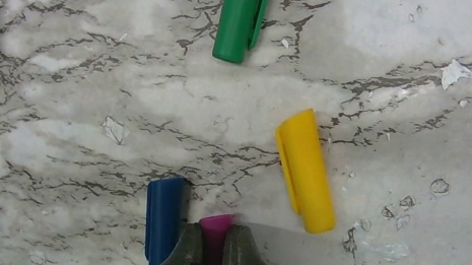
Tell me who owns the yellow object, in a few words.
Can't tell from the photo.
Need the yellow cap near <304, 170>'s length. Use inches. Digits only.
1.6
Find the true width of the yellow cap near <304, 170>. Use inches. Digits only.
0.6
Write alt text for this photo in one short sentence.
Colorful pen caps lie scattered on a worn, marbled surface, with a gripper at the bottom edge.
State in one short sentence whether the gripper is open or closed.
The gripper looks mostly closed, with its fingers around something pink.
